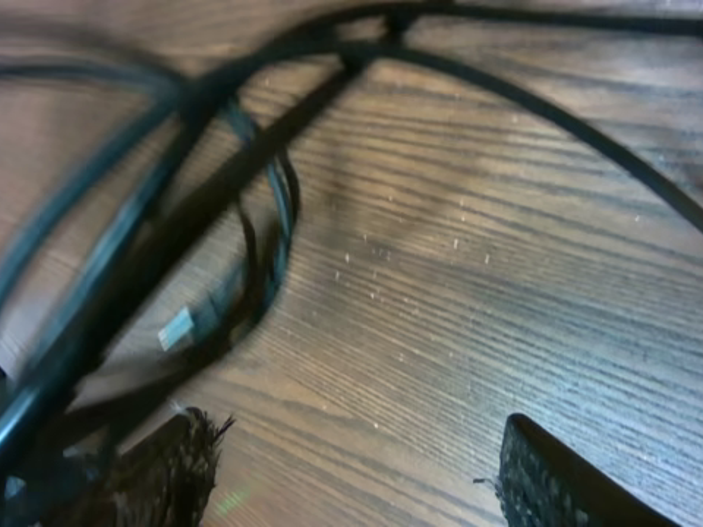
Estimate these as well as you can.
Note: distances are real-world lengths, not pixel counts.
The spot at (198,289) and the spot at (554,451) are 253 mm apart.
How much farther the spot at (198,289) is than the spot at (554,451) from the camera: 219 mm.
From the lens, the spot at (656,451) is about 144 mm away.
The 3D distance between the spot at (213,249) and the spot at (629,196) comes to 210 mm.
